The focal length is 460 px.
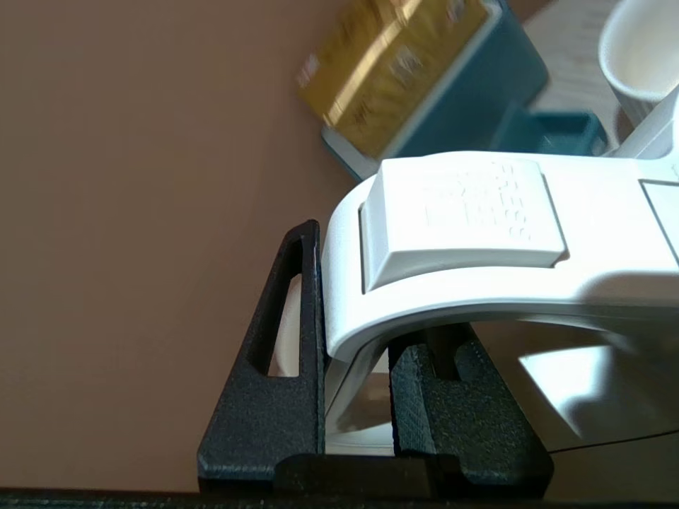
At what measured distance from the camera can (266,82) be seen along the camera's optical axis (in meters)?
0.399

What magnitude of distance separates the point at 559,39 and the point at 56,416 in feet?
1.812

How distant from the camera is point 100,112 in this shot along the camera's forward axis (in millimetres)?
331

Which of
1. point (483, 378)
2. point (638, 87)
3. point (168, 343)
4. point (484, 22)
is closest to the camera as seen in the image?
point (483, 378)

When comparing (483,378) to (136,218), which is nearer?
(483,378)

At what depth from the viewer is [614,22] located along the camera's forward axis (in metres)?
0.267

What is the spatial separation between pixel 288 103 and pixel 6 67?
0.220 metres

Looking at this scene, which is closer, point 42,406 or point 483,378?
point 483,378

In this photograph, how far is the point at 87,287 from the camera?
14.32 inches

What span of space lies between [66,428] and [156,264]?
17.0cm

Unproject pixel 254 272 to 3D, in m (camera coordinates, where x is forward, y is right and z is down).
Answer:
(0.453, -0.086, 0.017)

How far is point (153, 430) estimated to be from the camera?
44.1cm

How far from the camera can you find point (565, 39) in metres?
0.405

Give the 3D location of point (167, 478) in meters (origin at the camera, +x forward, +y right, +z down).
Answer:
(0.468, -0.183, 0.239)

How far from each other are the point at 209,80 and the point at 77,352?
257 mm

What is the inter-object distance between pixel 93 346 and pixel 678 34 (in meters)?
0.475

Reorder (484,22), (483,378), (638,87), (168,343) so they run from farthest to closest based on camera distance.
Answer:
(168,343), (484,22), (638,87), (483,378)

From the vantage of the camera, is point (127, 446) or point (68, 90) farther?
point (127, 446)

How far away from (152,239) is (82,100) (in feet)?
0.397

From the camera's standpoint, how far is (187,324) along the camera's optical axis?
0.428m

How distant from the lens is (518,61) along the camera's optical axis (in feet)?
1.218

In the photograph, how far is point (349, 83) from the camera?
1.136 ft

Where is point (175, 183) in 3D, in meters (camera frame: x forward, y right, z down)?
(0.381, -0.140, -0.061)
